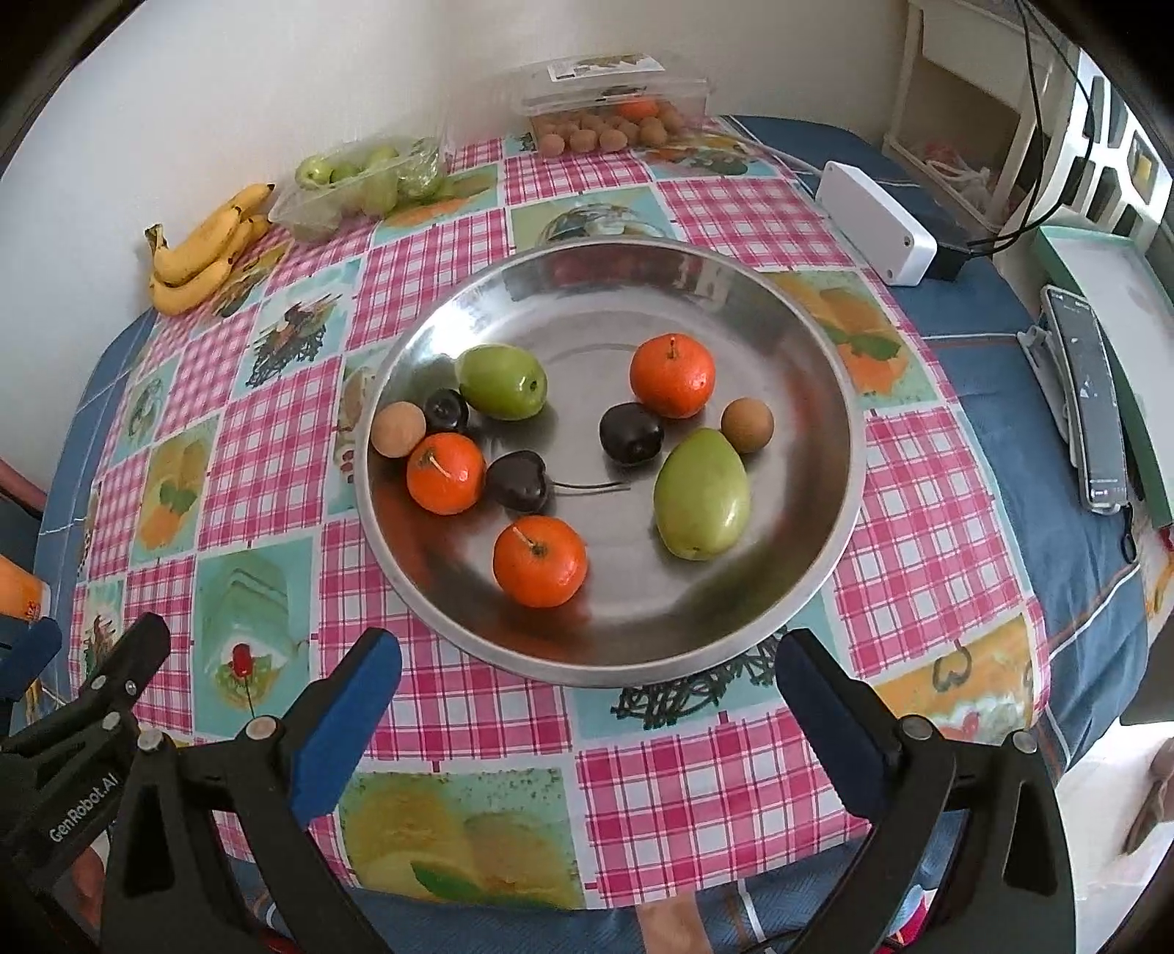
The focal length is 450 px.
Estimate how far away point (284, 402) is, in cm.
25.4
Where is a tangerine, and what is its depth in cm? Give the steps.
Pixel: (540, 558)
Endpoints: (492, 561), (587, 561)
Size in pixels = 587 - 492 = 95 px
Actual size ≈ 3.7 cm
Depth = focal length × actual size / size in pixels = 450 × 3.7 / 95 = 17.5 cm
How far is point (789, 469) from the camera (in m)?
0.192
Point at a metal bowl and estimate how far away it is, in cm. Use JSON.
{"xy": [650, 614], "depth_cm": 17.8}
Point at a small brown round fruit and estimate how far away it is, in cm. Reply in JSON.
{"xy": [748, 422], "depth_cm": 18.8}
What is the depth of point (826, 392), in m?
0.183
